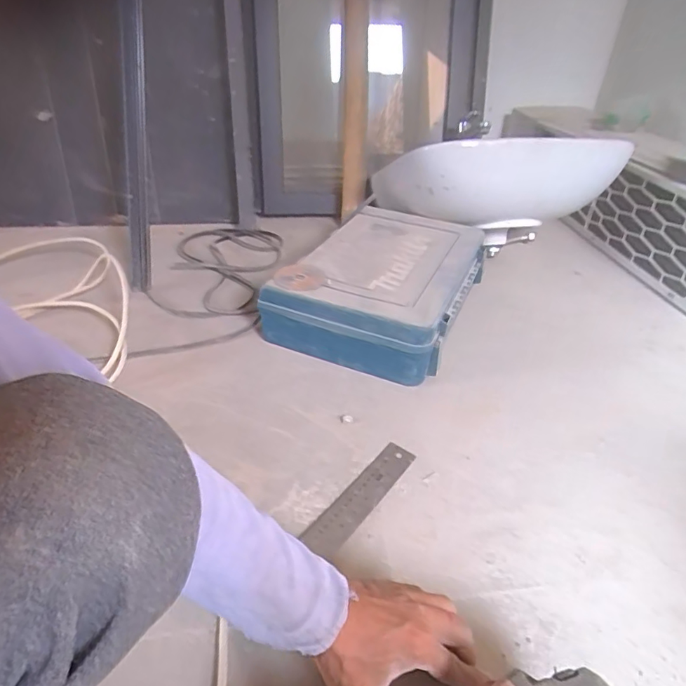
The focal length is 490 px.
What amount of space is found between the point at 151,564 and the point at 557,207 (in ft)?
3.526

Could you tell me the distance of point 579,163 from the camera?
0.955m

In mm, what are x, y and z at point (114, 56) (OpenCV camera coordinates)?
(-458, -575, 989)

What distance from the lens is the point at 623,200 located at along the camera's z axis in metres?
1.187

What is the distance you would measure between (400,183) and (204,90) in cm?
49.1

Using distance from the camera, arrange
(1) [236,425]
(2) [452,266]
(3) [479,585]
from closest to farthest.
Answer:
(3) [479,585], (1) [236,425], (2) [452,266]

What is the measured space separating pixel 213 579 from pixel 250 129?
3.304 feet

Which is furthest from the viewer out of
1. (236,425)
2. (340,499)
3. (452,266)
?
(452,266)

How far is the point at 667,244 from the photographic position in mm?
1060

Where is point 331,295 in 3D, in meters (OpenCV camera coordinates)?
(-0.019, -0.076, 0.791)

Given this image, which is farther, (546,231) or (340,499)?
(546,231)

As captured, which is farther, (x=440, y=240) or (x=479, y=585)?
(x=440, y=240)

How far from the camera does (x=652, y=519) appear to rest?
0.601 metres

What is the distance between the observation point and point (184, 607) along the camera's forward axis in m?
0.492

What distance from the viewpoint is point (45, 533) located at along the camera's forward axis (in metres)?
0.162

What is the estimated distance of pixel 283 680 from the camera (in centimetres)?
45.4

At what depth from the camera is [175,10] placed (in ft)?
3.342

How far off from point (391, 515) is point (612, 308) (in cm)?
73.7

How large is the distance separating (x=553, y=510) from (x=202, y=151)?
106.6 centimetres

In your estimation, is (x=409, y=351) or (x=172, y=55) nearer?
(x=409, y=351)

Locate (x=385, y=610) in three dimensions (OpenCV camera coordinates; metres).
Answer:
(0.033, 0.208, 0.384)

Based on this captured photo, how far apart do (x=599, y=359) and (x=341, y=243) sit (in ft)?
1.711

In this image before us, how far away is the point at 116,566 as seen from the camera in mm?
174
